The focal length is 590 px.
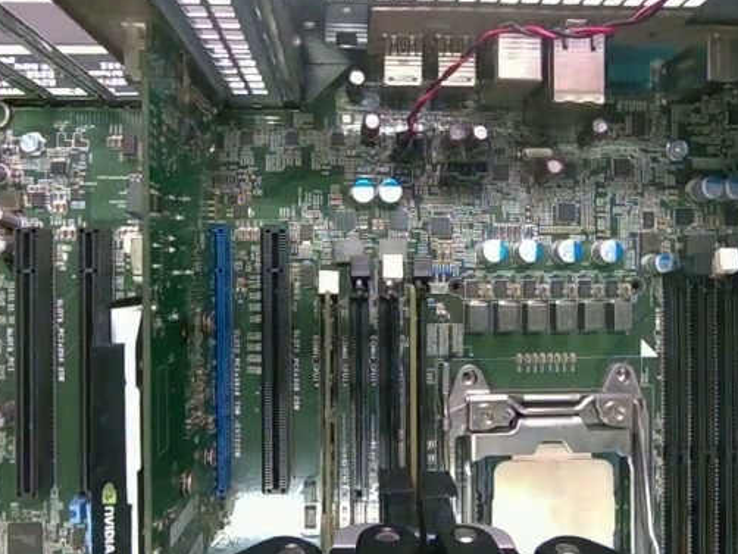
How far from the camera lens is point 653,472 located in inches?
8.27

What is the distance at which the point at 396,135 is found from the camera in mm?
191

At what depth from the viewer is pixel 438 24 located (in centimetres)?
18.1

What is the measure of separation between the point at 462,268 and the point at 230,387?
91mm

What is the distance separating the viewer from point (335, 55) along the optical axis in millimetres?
195

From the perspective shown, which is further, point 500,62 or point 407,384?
point 407,384

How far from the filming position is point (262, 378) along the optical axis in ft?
0.672

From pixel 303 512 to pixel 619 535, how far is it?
112mm

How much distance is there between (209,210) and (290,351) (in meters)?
0.055

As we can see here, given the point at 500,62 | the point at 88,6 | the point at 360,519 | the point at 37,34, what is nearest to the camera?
the point at 88,6

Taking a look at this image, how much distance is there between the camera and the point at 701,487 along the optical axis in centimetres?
20.6

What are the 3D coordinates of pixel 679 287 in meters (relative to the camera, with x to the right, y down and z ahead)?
(0.112, 0.004, 0.207)

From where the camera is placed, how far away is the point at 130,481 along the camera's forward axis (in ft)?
0.441

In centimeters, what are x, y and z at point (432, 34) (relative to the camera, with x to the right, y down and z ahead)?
(2.1, -7.8, 18.7)

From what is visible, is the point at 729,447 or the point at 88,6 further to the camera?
the point at 729,447

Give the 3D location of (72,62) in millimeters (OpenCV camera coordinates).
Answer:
(-85, -62, 167)

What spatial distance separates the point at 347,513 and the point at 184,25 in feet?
0.525

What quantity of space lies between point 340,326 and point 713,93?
6.09 inches

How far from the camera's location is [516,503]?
0.201 m

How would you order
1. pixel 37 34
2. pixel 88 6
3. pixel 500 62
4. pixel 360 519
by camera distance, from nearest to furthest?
pixel 88 6
pixel 37 34
pixel 500 62
pixel 360 519

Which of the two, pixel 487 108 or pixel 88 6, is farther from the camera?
pixel 487 108

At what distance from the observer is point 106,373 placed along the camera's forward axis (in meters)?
0.134

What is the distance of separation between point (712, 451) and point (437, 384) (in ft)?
0.335
